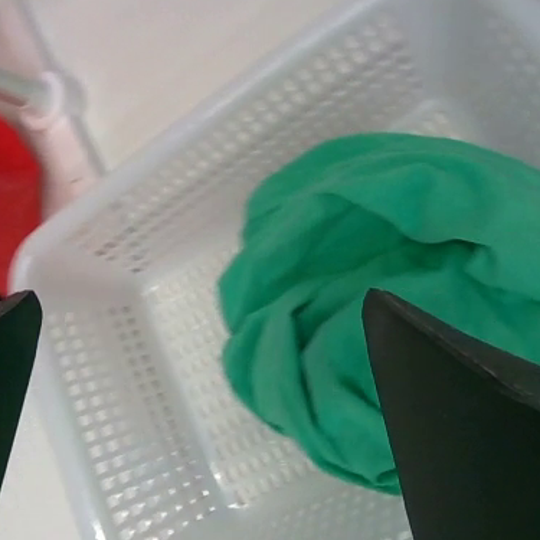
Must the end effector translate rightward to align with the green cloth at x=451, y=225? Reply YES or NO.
YES.
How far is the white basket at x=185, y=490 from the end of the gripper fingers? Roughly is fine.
Looks like 28 cm.
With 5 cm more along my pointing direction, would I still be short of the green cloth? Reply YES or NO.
YES.
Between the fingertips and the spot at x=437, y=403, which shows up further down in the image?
In the image, the spot at x=437, y=403 appears further down.
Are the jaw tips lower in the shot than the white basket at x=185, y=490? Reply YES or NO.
NO.
